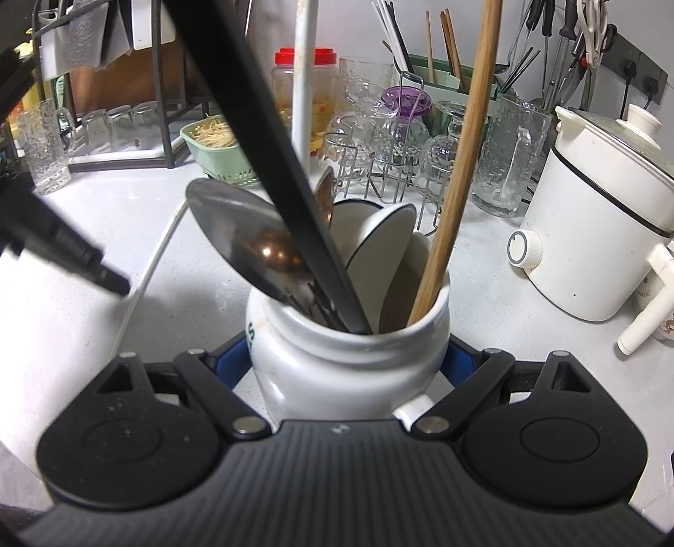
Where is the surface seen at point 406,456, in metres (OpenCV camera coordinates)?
(0.011, 0.034, 0.045)

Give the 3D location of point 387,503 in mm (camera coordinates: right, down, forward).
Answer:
(7, 37, 36)

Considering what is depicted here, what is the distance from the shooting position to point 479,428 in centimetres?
5.1

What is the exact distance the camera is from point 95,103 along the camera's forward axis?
401mm

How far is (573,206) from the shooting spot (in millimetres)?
219

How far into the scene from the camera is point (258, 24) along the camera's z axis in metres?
0.398

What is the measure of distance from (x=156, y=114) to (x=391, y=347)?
1.692ft

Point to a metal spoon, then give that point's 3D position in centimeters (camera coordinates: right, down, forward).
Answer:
(240, 240), at (-2.5, -0.5, 7.3)

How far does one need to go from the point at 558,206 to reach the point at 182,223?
386mm

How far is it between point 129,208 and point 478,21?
592 millimetres

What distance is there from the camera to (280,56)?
369mm

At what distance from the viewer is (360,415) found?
0.087 m

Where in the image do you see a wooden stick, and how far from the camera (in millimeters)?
(459, 168), 75 millimeters

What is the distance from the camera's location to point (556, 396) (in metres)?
0.055

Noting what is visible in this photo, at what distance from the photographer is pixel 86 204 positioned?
331 mm

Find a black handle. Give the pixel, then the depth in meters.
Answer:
[270, 160], 0.049 meters

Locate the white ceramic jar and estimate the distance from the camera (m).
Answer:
[337, 370], 0.084 m

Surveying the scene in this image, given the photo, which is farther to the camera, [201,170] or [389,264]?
[201,170]

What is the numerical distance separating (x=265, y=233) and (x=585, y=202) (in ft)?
0.876

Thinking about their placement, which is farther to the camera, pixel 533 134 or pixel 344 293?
pixel 533 134

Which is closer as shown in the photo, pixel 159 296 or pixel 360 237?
pixel 360 237
